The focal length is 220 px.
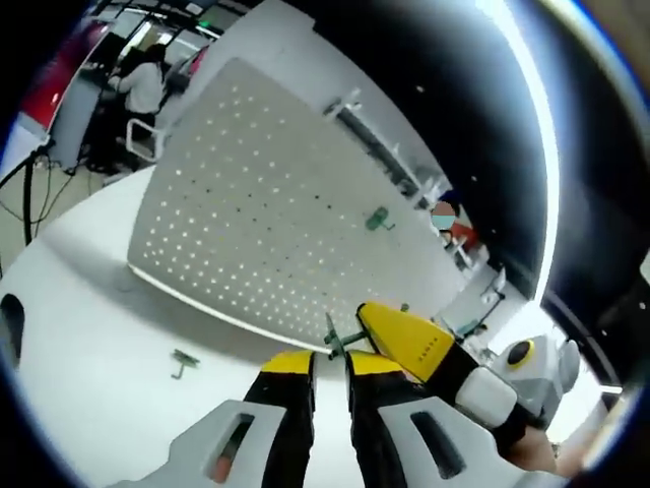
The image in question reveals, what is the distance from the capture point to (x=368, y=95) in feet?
7.62

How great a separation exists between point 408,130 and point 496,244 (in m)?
3.18

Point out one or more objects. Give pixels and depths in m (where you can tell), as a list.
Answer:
- white pegboard [254, 234]: 0.297 m
- green hook [340, 339]
- table [91, 336]

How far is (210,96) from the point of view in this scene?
0.18m

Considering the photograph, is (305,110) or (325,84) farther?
(325,84)

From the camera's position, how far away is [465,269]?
13.953ft

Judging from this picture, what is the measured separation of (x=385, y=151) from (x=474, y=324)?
2231 mm

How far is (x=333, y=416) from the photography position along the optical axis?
0.33 meters

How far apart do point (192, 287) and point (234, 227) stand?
140 mm

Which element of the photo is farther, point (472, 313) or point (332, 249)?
point (472, 313)

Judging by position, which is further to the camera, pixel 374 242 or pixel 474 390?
pixel 374 242

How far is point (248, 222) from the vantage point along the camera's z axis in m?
0.28

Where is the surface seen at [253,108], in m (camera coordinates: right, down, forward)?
(-0.092, -0.170, 0.211)

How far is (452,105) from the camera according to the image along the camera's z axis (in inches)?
70.34

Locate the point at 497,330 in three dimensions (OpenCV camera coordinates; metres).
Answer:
(4.027, 1.967, 3.714)

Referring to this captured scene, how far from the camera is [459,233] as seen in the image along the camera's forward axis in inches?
152.28

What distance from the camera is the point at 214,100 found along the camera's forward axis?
7.48 inches

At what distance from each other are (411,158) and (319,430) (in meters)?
3.43
